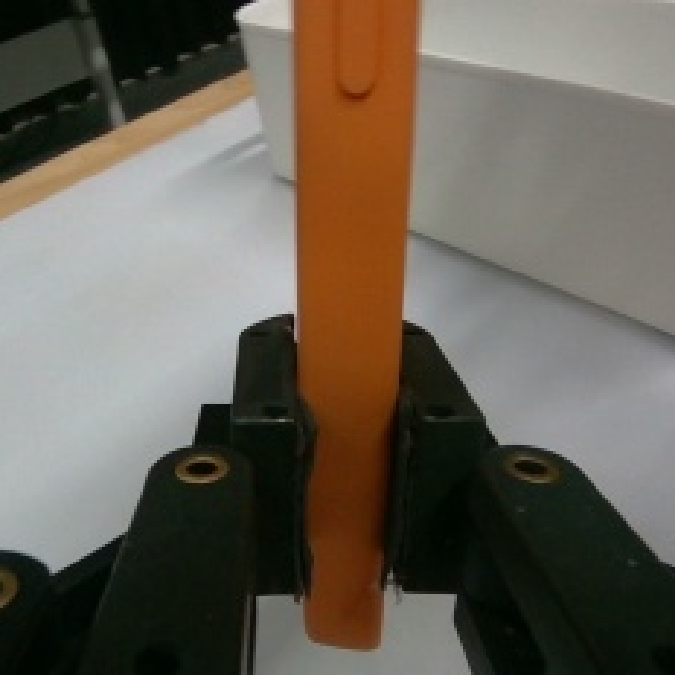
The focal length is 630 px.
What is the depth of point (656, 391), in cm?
23.6
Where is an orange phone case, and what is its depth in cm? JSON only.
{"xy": [353, 33], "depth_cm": 6.9}
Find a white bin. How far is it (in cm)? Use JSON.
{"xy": [650, 132], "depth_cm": 20.7}
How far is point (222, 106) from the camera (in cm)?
52.2
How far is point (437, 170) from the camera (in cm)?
28.5
